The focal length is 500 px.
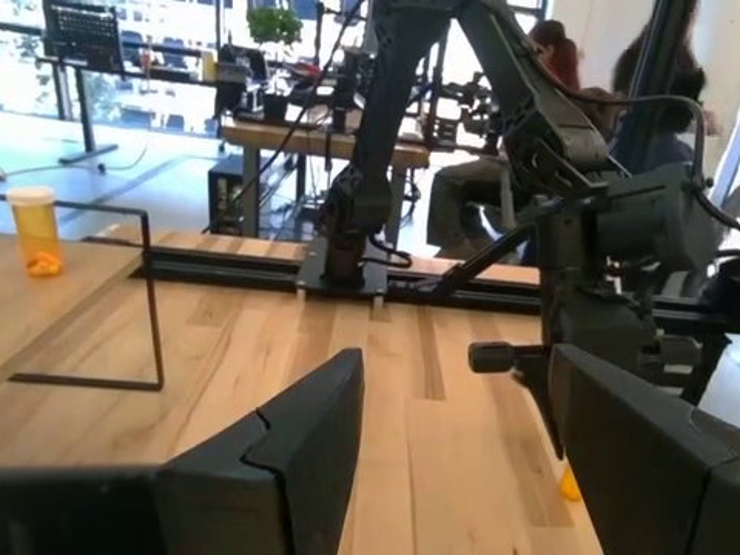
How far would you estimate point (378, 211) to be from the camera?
2.178ft

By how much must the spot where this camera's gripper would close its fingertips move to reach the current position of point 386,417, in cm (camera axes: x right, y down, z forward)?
(-0.2, 11.8, 38.7)

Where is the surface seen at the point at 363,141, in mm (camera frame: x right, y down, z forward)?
(-7, -166, 613)

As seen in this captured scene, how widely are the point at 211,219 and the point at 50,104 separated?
8.291 feet

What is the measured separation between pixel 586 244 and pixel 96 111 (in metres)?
4.607

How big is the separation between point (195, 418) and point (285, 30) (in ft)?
6.602

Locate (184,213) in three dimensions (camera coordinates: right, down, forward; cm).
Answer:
(-114.9, -39.9, 321.8)

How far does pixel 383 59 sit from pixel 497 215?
231.2 centimetres

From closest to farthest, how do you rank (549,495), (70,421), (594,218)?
(594,218) < (549,495) < (70,421)

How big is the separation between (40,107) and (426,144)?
358.3cm

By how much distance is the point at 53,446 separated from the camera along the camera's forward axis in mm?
426

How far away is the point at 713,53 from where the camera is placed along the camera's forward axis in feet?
11.459

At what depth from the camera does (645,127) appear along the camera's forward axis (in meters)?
0.620

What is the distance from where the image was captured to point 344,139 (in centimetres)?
186.1

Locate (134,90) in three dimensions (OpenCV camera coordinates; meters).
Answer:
(-1.826, -1.465, 4.055)

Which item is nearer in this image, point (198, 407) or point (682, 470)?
point (682, 470)

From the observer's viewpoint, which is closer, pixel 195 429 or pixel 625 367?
pixel 625 367

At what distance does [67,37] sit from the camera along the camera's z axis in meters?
3.860

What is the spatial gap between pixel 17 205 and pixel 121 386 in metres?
0.210

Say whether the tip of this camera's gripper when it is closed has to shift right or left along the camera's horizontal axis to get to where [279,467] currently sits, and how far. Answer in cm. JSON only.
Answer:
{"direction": "left", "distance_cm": 3.0}

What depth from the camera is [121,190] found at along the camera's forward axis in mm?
3524

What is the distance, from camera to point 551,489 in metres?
0.423

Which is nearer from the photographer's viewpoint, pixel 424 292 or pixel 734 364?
pixel 424 292

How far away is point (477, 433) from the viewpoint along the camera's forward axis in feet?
1.580

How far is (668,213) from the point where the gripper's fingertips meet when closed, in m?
0.296

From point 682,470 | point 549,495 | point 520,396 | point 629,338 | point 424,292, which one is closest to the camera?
point 682,470

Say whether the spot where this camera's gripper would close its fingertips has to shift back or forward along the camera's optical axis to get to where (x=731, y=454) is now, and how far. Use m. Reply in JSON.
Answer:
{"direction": "back", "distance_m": 0.051}
